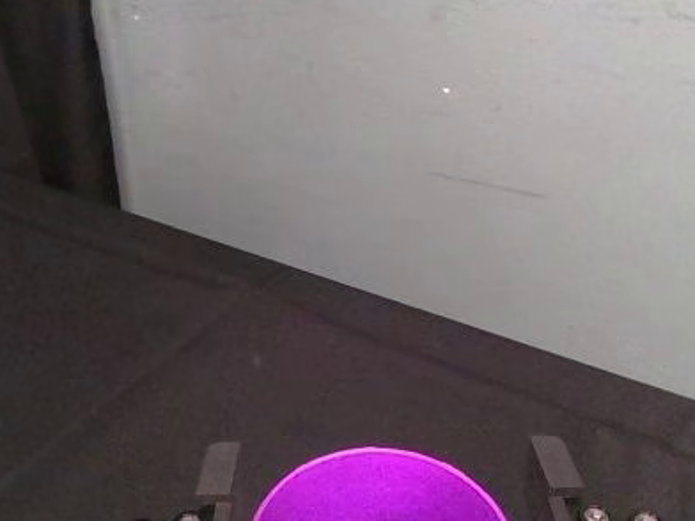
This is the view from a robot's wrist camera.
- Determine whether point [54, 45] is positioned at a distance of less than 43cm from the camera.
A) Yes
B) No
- B)
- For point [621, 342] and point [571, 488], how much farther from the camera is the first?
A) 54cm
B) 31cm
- A)
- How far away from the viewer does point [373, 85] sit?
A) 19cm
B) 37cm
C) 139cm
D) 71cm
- D)
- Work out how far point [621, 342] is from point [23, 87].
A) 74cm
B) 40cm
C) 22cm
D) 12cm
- A)
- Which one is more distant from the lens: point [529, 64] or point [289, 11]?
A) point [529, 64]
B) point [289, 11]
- B)
